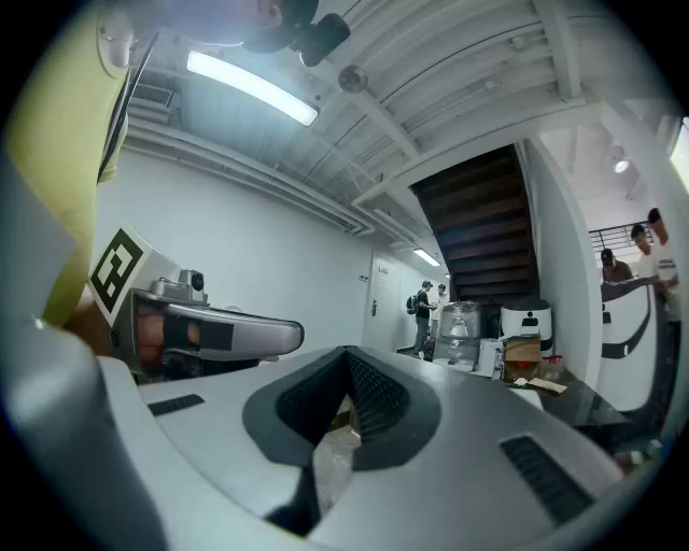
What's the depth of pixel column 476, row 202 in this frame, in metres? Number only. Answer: 1.603
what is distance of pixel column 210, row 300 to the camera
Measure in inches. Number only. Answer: 61.8
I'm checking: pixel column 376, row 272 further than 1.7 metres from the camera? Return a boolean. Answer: true
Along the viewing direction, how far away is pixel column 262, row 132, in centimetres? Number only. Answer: 144.2
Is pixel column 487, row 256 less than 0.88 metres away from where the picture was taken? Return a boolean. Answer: false
